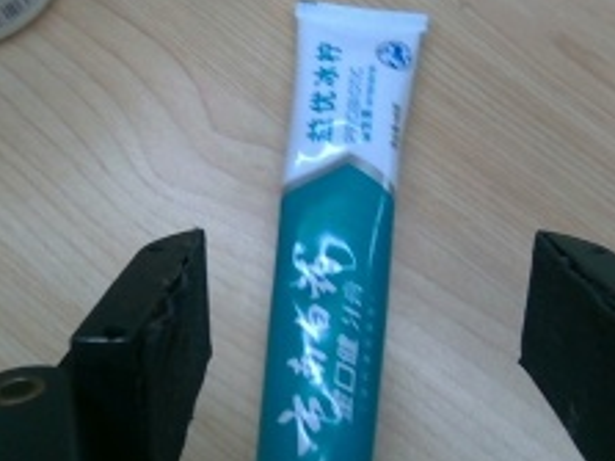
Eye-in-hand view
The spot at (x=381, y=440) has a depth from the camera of 6.9 inches.
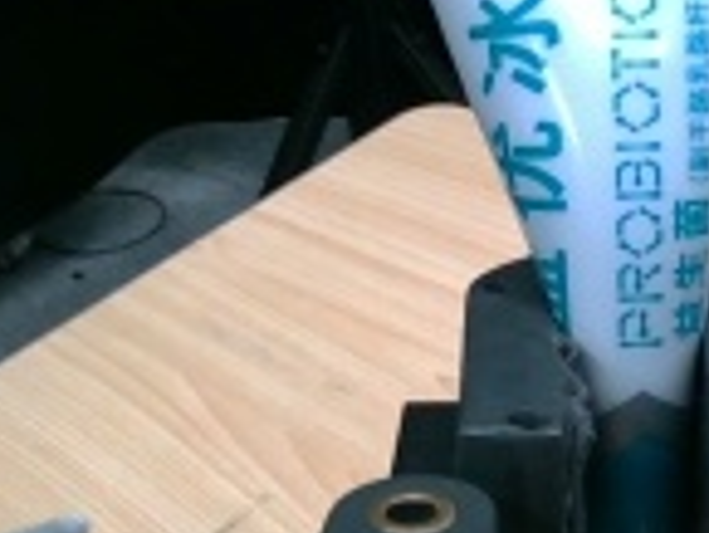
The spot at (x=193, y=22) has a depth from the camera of 65.2 inches.
